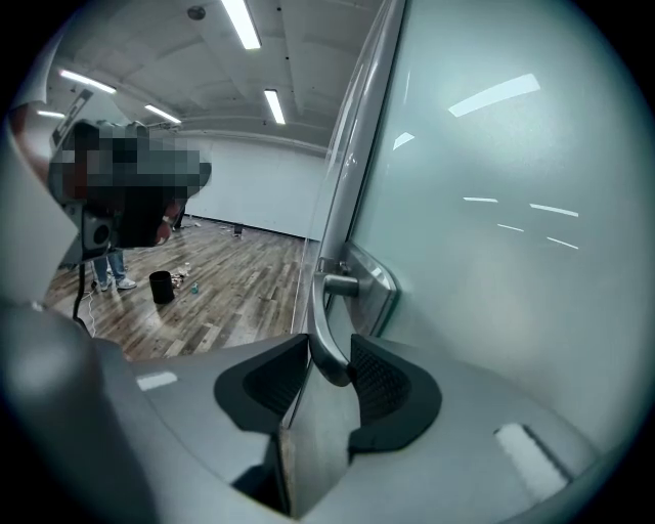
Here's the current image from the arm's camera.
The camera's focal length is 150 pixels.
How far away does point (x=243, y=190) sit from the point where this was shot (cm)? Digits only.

321.0

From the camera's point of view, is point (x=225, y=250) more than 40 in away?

Yep.

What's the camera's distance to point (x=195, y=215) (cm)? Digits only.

306.7

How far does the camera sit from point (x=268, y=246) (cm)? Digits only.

277.8

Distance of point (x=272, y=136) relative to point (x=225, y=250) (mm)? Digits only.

2854

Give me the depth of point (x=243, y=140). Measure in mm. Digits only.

2882

